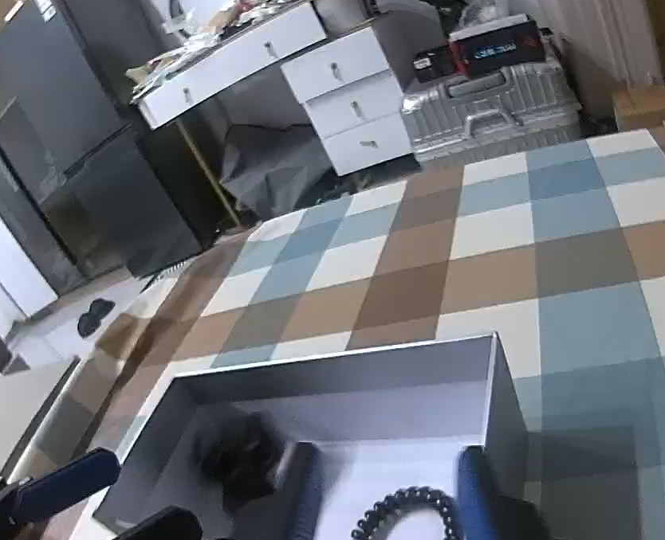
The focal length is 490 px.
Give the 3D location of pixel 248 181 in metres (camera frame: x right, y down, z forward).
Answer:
(-0.340, -0.359, 1.940)

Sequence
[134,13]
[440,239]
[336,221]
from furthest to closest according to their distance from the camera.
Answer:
1. [134,13]
2. [336,221]
3. [440,239]

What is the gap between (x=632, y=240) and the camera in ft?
0.919

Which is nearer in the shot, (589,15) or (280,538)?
(280,538)

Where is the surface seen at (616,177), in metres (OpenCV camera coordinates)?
(0.230, -0.083, 0.351)

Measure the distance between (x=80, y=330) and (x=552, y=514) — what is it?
2.447 meters

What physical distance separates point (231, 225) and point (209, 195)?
185 millimetres

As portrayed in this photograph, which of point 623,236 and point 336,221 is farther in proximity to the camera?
point 336,221

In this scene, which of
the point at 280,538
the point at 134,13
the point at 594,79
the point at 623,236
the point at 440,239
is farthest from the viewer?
the point at 134,13

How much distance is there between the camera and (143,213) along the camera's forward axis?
2.078m

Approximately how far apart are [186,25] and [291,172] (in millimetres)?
763

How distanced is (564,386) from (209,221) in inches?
81.38

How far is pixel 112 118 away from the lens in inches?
71.47

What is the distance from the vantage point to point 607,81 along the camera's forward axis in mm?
1243

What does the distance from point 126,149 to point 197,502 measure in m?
1.939

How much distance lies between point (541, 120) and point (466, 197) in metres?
0.962

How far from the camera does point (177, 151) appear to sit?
2057mm

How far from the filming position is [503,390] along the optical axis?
0.569 ft

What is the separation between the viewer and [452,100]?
126.2 centimetres

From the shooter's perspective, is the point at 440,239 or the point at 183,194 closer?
the point at 440,239

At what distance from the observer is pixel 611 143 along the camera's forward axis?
0.404 meters

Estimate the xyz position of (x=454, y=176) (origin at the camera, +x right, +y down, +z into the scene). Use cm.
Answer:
(12.2, -9.7, 48.5)

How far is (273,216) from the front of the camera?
1.950 metres
